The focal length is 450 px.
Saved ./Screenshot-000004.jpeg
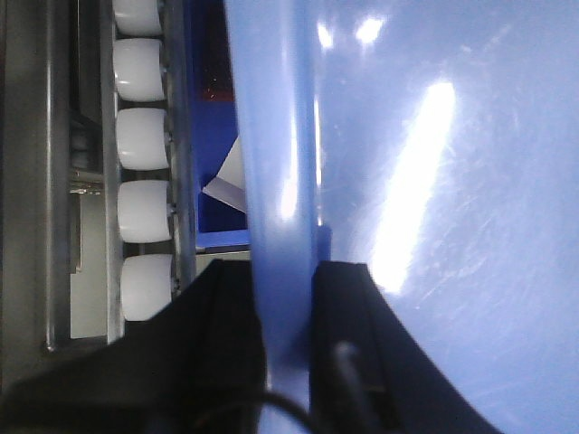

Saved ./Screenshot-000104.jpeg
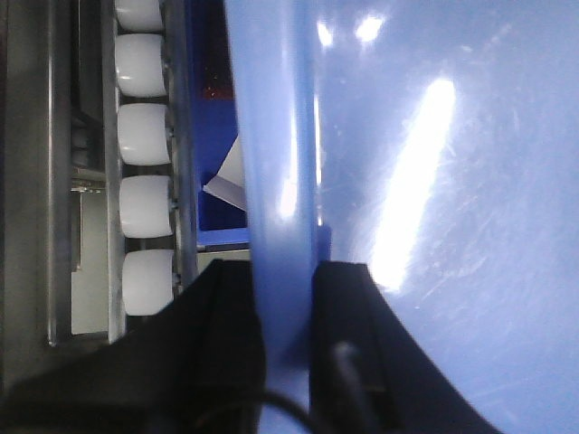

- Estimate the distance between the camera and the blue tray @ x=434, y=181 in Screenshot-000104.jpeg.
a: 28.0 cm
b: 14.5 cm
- b
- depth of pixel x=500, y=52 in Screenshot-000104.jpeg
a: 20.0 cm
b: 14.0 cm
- b
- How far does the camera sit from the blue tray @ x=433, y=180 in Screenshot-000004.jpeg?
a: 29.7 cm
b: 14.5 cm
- b
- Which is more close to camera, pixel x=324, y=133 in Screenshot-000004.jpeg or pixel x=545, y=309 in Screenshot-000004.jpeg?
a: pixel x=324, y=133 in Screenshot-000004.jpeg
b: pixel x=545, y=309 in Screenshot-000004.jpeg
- a
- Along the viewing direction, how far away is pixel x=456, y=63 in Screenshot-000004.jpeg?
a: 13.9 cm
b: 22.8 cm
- a
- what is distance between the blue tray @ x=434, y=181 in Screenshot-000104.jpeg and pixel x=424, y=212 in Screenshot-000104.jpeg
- 1.1 cm
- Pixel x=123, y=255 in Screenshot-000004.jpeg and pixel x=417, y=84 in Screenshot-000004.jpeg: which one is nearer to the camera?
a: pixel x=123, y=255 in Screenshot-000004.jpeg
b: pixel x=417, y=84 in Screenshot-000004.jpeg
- b
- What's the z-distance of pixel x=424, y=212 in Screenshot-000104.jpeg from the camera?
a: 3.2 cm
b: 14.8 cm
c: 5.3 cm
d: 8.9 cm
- b
